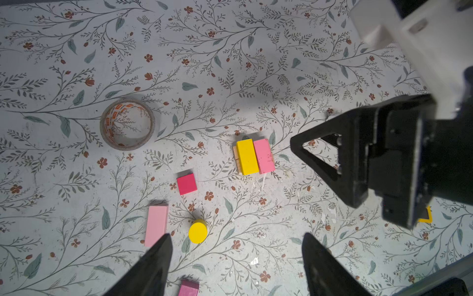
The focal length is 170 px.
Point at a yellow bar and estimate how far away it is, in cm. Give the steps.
Pixel: (247, 155)
Edge pixels: (243, 140), (251, 173)
Apparent size = sqrt((251 - 243)^2 + (173 - 140)^2) = 34 px
True size: about 6.0 cm
Depth = focal length * true size / apparent size = 170 * 6.0 / 34 = 30.0 cm
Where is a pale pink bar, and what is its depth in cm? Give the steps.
Pixel: (156, 223)
Edge pixels: (146, 225), (166, 227)
Apparent size = sqrt((166 - 146)^2 + (227 - 225)^2) = 20 px
True size: about 3.2 cm
Depth = focal length * true size / apparent size = 170 * 3.2 / 20 = 27.2 cm
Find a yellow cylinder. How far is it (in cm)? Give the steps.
Pixel: (197, 230)
Edge pixels: (190, 227), (207, 235)
Apparent size = sqrt((207 - 190)^2 + (235 - 227)^2) = 19 px
True size: about 3.0 cm
Depth = focal length * true size / apparent size = 170 * 3.0 / 19 = 26.8 cm
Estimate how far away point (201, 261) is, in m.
0.292
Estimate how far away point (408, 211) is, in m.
0.094
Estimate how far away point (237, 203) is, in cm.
31.9
